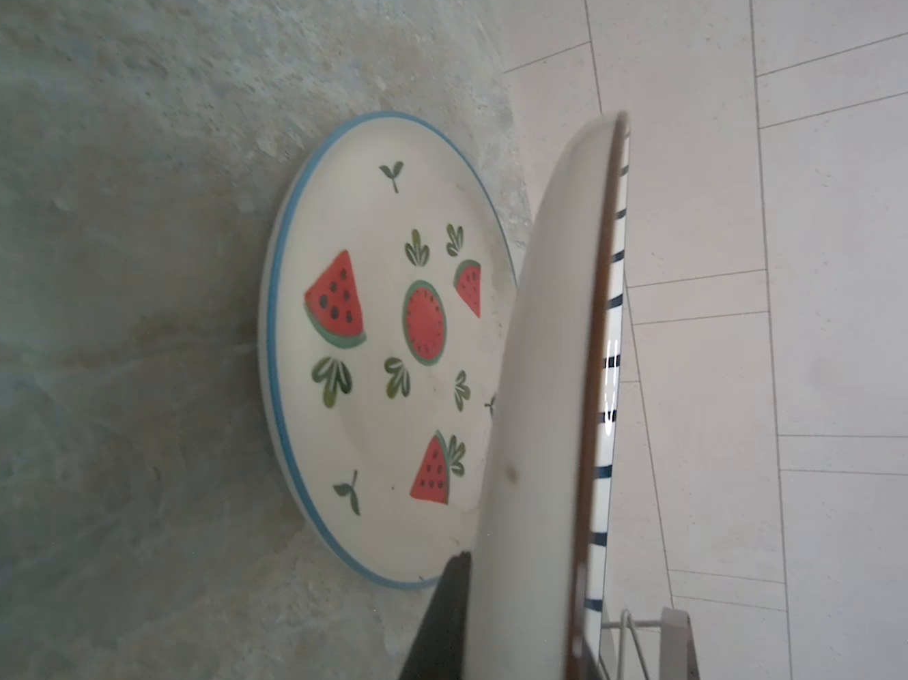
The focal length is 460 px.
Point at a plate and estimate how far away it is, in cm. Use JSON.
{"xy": [389, 271], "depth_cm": 20.9}
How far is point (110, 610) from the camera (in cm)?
11.4
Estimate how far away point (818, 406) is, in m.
0.431
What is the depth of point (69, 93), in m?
0.118
